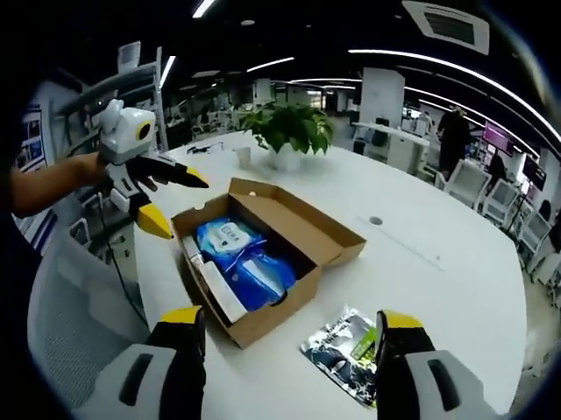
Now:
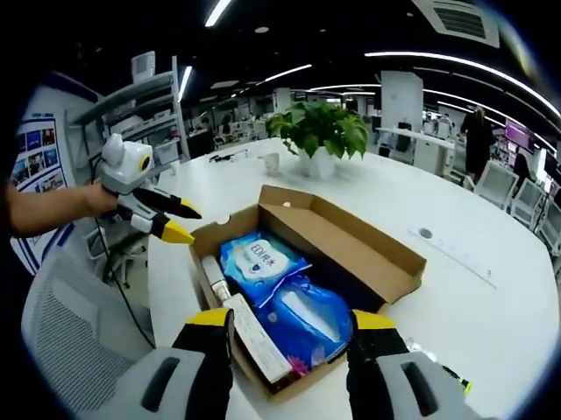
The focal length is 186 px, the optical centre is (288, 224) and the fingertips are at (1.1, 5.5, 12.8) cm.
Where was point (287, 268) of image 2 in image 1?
[248, 243]
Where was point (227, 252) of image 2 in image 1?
[202, 232]
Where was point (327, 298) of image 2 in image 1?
[275, 264]
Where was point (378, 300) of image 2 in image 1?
[312, 265]
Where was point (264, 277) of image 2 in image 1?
[230, 250]
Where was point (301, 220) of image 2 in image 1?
[262, 207]
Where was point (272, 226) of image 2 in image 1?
[238, 211]
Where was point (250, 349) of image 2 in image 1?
[218, 300]
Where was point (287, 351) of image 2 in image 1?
[243, 300]
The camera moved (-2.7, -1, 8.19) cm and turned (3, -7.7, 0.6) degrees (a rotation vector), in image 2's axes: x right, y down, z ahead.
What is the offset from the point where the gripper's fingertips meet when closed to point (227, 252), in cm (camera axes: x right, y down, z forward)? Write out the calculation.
Match in image 1: (202, 232)
Lens distortion: small
Corrected for the turn = (202, 232) rotated by (-3, 7.7, -0.6) degrees = (231, 242)
Disparity in y = 242 − 252 = -10 px
Pixels from centre = 242 − 224 = 18 px
Depth = (focal length × move down − pixels from centre × move ahead) / disparity = (186 × (-1) − 18 × 8.19) / (-10) = (-186 − 147.42) / (-10) = -333.42 / (-10) = 33.3 cm
Right of the camera ≈ -11.5 cm
Down from the camera ≈ 5.3 cm
From the fingertips = (right, down, depth) − fingertips = (-11.5, 5.3, 33.3) − (1.1, 5.5, 12.8) = (-12.6, -0.2, 20.5) cm
Between the fingers? no
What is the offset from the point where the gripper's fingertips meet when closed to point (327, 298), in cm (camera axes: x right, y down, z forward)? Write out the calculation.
Match in image 1: (275, 264)
Lens distortion: too large to triangulate
Estimated depth ≈ 21.2 cm
Right of the camera ≈ 4.7 cm
Down from the camera ≈ 9.1 cm
From the fingertips = (right, down, depth) − fingertips = (4.7, 9.1, 21.2) − (1.1, 5.5, 12.8) = (3.6, 3.6, 8.4) cm
Between the fingers? no
